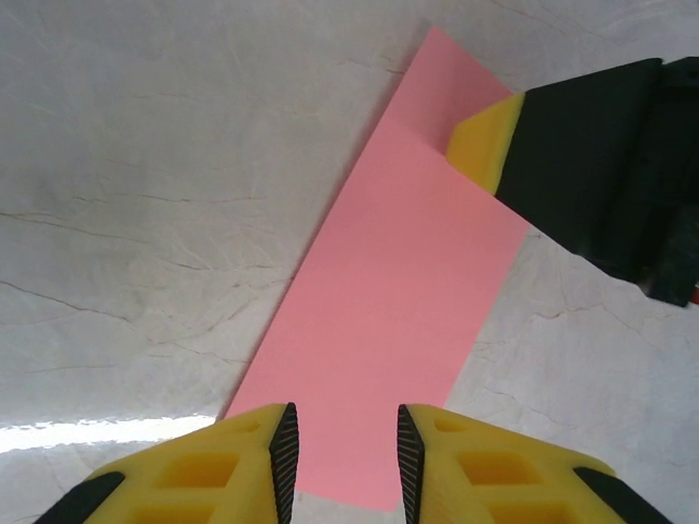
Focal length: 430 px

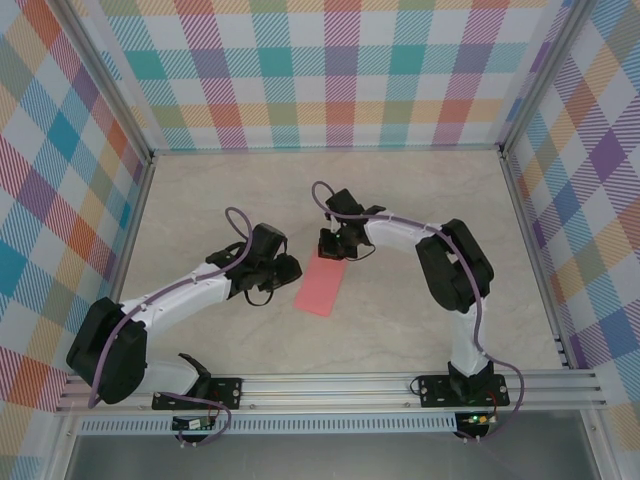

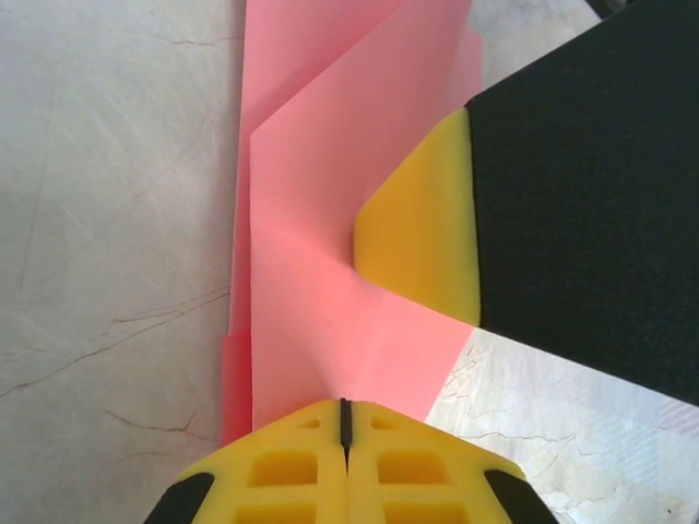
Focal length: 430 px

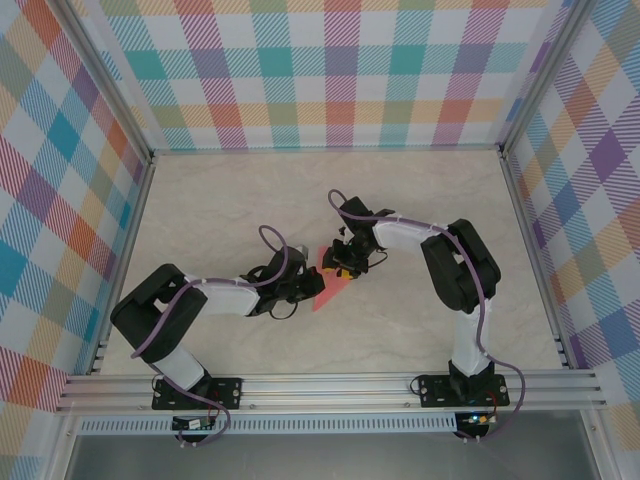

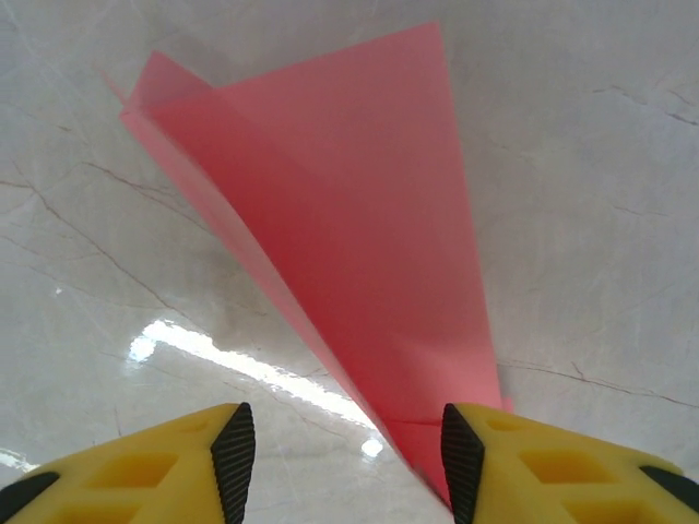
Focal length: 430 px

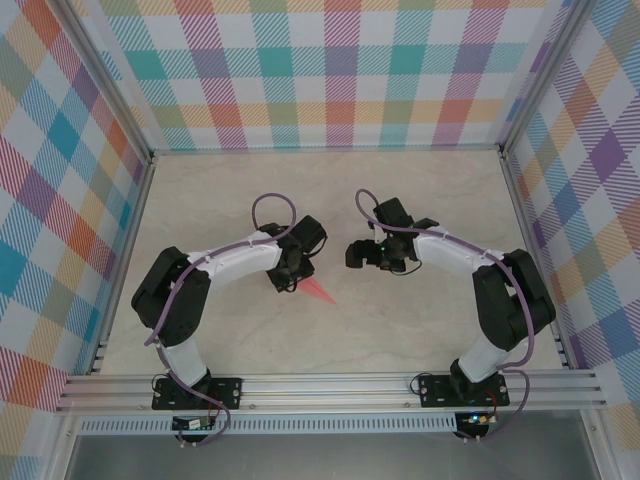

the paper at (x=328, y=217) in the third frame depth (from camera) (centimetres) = 10.4
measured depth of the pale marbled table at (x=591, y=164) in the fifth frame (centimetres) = 11.7
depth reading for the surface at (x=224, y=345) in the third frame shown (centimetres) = 9.5
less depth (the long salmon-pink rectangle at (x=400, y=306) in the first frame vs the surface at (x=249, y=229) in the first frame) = surface at (x=249, y=229) in the first frame
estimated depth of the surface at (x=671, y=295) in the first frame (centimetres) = 10.2
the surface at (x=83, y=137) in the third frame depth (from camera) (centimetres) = 7.6
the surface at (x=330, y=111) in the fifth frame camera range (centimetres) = 10.6
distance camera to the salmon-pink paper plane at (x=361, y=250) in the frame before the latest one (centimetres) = 11.5
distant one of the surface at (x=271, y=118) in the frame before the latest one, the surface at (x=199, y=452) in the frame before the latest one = surface at (x=271, y=118) in the frame before the latest one
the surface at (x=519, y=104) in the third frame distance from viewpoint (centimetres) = 6.4
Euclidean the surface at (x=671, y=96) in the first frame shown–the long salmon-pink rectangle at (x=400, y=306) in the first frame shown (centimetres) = 12.4
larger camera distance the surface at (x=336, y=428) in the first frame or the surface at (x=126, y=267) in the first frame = surface at (x=336, y=428) in the first frame
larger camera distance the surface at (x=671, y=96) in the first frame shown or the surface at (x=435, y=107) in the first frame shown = surface at (x=435, y=107) in the first frame shown
